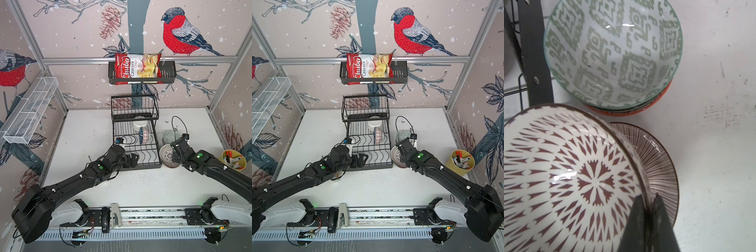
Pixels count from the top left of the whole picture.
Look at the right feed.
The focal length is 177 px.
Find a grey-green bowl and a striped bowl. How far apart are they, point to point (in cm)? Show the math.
Grey-green bowl: pixel (613, 39), depth ~ 20.0 cm
Striped bowl: pixel (656, 156), depth ~ 16.5 cm
Offset across the image ~ 12.4 cm
Depth offset = 20.0 - 16.5 = 3.5 cm
Distance = sqrt(offset across the image**2 + depth offset**2) = sqrt(12.4**2 + 3.5**2) = 12.9 cm
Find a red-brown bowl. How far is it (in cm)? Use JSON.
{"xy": [561, 185], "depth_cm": 13.9}
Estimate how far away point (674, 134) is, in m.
0.222
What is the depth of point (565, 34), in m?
0.167
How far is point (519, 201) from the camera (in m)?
0.125
